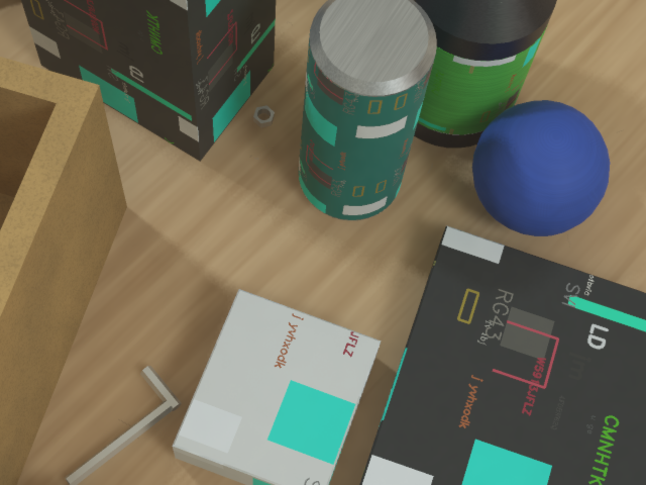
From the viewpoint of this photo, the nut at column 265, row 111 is 25 inches away.
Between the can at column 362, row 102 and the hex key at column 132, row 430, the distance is 7 inches.
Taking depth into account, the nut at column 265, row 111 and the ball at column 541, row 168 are 6 inches apart.
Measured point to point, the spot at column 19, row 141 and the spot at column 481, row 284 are 9 inches apart.
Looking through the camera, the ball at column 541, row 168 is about 22 inches away.
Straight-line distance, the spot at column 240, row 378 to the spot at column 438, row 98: 7 inches.
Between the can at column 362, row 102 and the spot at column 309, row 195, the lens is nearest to the can at column 362, row 102.
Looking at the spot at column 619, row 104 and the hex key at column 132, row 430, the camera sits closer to the hex key at column 132, row 430.
